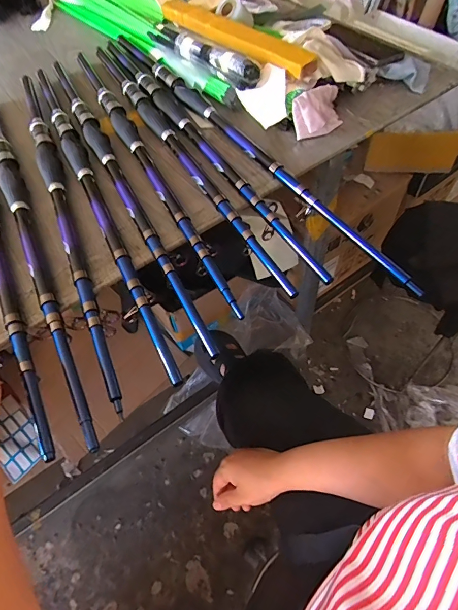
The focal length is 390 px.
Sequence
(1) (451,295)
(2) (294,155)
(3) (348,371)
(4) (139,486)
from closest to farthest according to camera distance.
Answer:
(2) (294,155) → (1) (451,295) → (4) (139,486) → (3) (348,371)

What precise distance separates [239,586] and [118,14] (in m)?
1.304

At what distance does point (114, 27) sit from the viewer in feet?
2.624

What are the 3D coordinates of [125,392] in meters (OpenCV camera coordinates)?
(-0.275, 0.231, 1.029)

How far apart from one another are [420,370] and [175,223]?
3.204 ft

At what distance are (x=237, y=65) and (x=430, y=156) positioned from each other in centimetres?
85.1

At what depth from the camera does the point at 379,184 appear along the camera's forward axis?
1053 mm

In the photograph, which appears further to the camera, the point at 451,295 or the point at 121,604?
the point at 121,604

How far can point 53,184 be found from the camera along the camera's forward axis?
0.527 meters

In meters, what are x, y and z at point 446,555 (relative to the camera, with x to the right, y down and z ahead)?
(0.137, 0.159, 0.245)

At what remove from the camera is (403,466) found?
418 mm

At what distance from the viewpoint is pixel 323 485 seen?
0.454 meters

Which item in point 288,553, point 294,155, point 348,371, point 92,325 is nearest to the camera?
point 92,325

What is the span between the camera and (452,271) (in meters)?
0.825

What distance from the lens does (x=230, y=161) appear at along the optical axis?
570 millimetres

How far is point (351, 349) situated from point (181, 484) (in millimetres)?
660

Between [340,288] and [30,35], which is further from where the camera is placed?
[340,288]

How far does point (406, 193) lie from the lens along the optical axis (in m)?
1.168

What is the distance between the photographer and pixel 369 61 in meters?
0.639

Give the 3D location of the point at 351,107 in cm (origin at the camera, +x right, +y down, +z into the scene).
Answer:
(19.5, -31.3, 61.5)

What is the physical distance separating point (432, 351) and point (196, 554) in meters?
0.910

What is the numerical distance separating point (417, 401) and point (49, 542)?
1.077 metres
